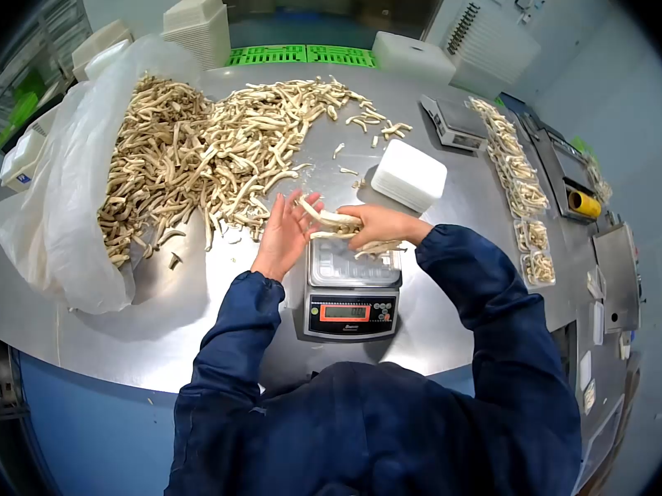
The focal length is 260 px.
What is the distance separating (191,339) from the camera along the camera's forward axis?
0.489 m

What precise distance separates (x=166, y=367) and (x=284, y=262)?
0.405 metres

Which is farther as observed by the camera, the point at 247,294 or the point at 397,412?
the point at 247,294

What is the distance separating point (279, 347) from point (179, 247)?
13.33 inches

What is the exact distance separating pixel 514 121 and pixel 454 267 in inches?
54.30

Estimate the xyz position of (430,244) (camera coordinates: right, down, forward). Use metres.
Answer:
(0.144, -0.007, 0.352)

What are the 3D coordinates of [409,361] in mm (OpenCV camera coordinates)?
(180, 256, 520)

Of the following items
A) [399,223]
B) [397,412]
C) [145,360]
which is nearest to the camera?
[397,412]

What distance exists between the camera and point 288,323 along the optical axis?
0.528 meters

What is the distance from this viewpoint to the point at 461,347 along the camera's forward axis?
1.744 ft

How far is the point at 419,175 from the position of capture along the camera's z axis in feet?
1.882

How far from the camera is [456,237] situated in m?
0.336

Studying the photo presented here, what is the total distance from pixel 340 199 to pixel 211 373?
495 mm

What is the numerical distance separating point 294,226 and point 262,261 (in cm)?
8.9

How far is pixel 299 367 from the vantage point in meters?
0.490

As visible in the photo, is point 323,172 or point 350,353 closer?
point 350,353

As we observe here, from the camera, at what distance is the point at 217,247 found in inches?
21.77

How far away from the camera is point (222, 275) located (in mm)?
531

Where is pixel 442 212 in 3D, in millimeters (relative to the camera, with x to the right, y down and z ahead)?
(322, -106, 684)

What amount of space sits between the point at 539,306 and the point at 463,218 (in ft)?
1.591

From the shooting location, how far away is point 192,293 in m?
0.518

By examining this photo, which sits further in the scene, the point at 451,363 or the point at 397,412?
the point at 451,363

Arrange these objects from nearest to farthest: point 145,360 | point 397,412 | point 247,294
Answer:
point 397,412, point 247,294, point 145,360
